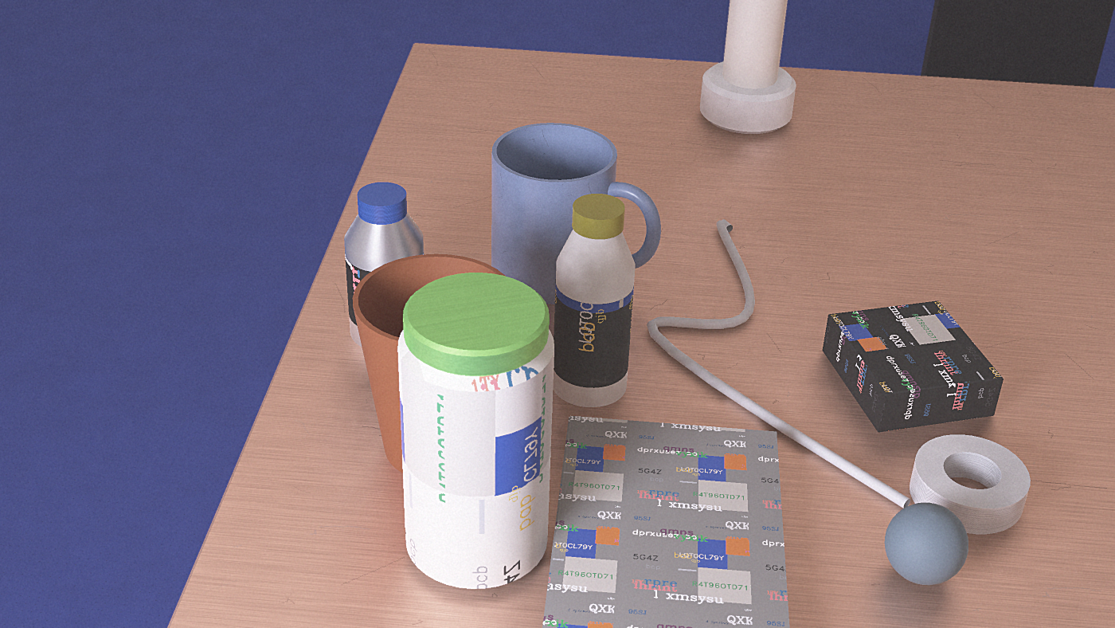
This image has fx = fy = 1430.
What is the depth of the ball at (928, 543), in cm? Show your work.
Real size: about 4.2 cm
Edges: (885, 543), (968, 543)
Size in the image = 968 - 885 = 83 px
Depth = focal length * real size / size in the image = 1430 * 4.2 / 83 = 72.4 cm
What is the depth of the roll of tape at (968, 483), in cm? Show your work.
Real size: about 6.1 cm
Edges: (914, 468), (1025, 499)
Size in the image = sqrt((1025 - 914)^2 + (499 - 468)^2) = 115 px
Depth = focal length * real size / size in the image = 1430 * 6.1 / 115 = 75.9 cm
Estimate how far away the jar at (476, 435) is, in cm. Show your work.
Real size: about 16.3 cm
Edges: (476, 272), (476, 588)
Size in the image = 588 - 272 = 316 px
Depth = focal length * real size / size in the image = 1430 * 16.3 / 316 = 73.8 cm
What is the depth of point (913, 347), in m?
0.88
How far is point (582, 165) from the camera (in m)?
0.99
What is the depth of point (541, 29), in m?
3.10
